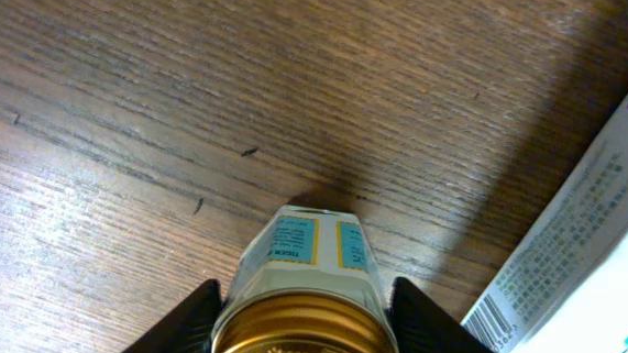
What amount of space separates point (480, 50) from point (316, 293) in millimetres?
74

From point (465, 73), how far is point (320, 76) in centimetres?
3.9

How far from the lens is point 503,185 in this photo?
10.5 centimetres

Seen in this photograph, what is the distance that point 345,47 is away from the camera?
94 mm

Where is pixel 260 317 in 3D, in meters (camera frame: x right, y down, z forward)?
(-0.011, 0.028, 0.071)

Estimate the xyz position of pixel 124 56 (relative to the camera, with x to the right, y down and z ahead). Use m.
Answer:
(-0.052, -0.033, 0.097)

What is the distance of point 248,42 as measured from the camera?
0.309 ft

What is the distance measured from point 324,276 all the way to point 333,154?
1.48 inches

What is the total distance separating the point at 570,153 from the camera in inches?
3.97

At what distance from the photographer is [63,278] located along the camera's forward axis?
0.407 feet

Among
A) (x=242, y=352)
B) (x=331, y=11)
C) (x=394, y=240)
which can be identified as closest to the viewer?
(x=242, y=352)

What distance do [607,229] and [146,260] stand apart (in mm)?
131

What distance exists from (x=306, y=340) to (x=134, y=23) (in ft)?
0.29

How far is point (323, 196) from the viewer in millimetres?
109

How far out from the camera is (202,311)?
0.255 ft

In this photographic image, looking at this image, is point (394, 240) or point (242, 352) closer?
point (242, 352)

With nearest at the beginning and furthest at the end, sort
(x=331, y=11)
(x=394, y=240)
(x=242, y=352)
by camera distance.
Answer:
(x=242, y=352) → (x=331, y=11) → (x=394, y=240)

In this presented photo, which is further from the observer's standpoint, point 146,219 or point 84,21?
point 146,219

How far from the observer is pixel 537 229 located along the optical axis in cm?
10.4

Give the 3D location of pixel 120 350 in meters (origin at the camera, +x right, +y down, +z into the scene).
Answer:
(-0.074, 0.066, 0.135)

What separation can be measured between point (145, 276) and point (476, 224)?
110 mm

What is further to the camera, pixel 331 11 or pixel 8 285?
pixel 8 285

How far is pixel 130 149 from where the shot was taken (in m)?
0.11
